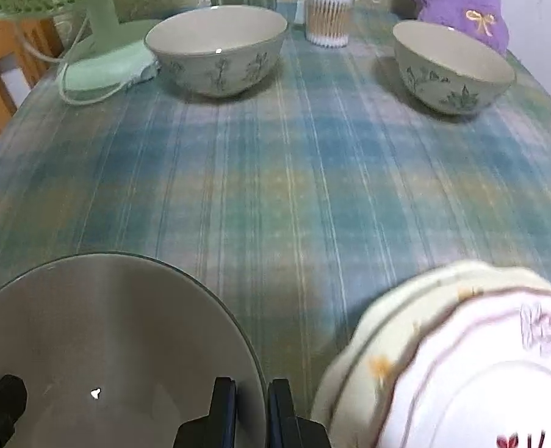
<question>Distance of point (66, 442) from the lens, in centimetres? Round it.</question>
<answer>Looks like 12 centimetres.</answer>
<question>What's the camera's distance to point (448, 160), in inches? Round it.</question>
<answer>About 12 inches.</answer>
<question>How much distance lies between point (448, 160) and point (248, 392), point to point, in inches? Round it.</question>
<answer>~11 inches</answer>
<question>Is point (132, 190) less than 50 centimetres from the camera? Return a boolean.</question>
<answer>True</answer>
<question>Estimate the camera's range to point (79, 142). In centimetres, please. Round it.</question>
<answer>About 32 centimetres.</answer>
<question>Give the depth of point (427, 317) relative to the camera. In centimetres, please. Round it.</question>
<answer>16 centimetres or so.</answer>
